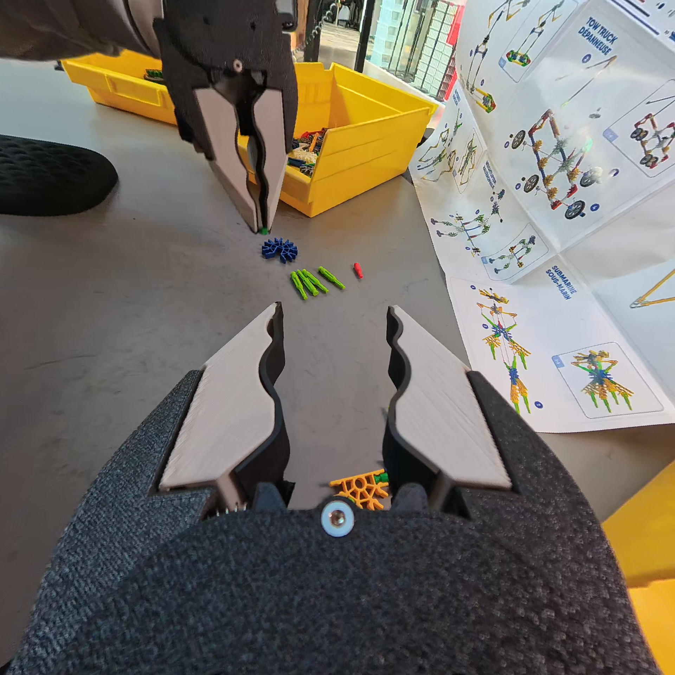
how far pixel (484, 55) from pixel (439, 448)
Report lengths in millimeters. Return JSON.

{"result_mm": 518}

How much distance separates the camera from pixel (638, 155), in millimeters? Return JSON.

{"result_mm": 258}

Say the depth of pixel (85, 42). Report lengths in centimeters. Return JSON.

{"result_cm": 23.5}

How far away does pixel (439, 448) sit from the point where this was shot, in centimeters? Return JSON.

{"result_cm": 6.9}

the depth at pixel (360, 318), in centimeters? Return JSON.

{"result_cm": 27.6}

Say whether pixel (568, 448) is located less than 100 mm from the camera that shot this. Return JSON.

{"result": false}

